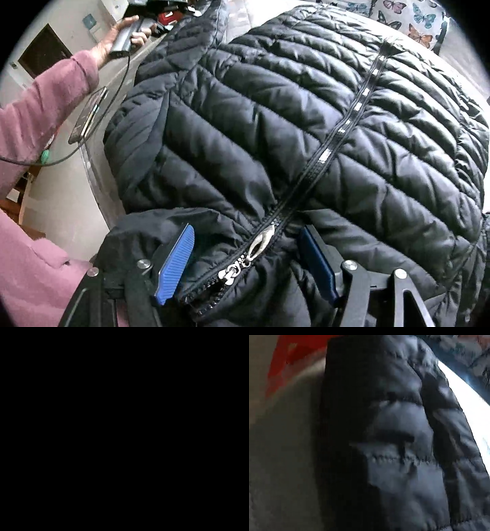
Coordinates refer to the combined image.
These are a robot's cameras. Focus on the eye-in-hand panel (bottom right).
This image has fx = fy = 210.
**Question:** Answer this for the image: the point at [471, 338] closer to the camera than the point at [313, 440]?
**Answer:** No

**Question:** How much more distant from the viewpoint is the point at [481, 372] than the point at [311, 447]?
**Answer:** 138.9 cm

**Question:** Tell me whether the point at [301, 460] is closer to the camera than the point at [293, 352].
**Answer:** Yes

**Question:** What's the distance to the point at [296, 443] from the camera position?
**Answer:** 16.9 cm

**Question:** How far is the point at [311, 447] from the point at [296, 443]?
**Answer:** 1.3 cm

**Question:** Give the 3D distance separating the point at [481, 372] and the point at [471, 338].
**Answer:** 31.4 cm

